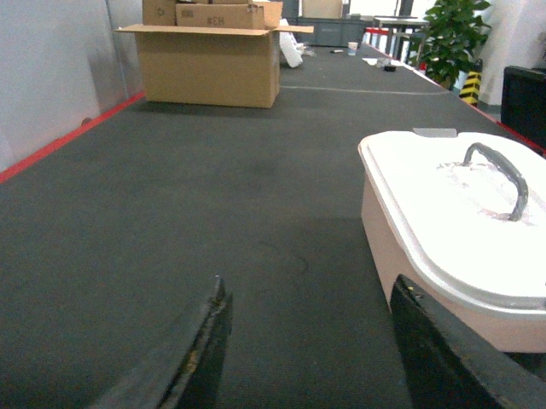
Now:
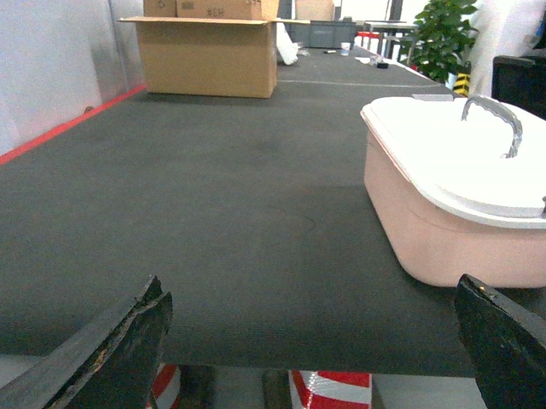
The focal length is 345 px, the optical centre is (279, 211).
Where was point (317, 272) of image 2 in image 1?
[306, 326]
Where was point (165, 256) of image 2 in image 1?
[149, 304]
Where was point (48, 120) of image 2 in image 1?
[42, 136]
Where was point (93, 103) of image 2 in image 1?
[91, 114]
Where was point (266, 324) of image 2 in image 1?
[249, 388]
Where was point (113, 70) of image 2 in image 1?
[111, 79]
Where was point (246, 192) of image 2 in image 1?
[239, 225]
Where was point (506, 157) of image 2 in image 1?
[509, 219]
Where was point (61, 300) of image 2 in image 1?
[38, 357]
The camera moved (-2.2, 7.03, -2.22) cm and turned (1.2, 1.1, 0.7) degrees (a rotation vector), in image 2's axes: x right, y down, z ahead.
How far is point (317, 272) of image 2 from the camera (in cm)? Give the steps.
Match in image 1: (306, 326)
Lens distortion: small
Corrected for the turn = (306, 326) rotated by (-1.2, -1.1, -0.7) degrees = (301, 334)
Parallax in y = 334 - 272 = 62 px
Pixels from centre = 334 - 211 = 123 px
Depth = (focal length * move down - pixels from centre * move ahead) / parallax = (345 * 7.03 - 123 * (-2.22)) / 62 = (2425.35 - (-273.06)) / 62 = 2698.41 / 62 = 43.5 cm
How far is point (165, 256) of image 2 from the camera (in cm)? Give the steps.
Match in image 1: (149, 304)
Lens distortion: small
Corrected for the turn = (149, 304) rotated by (-1.2, -1.1, -0.7) degrees = (142, 314)
Parallax in y = 314 - 256 = 58 px
Pixels from centre = 314 - 211 = 103 px
Depth = (focal length * move down - pixels from centre * move ahead) / parallax = (345 * 7.03 - 103 * (-2.22)) / 58 = (2425.35 - (-228.66)) / 58 = 2654.01 / 58 = 45.8 cm
